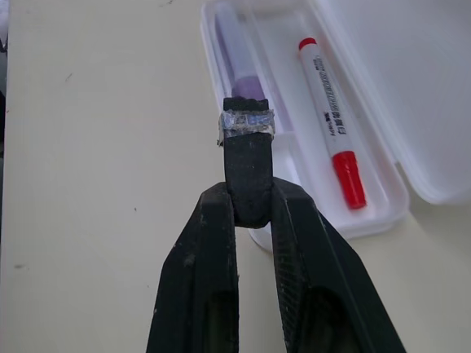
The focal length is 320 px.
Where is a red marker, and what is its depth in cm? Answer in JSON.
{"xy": [325, 99], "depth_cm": 20.0}
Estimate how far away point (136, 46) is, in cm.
23.8
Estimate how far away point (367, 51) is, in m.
0.196
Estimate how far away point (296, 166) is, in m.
0.188
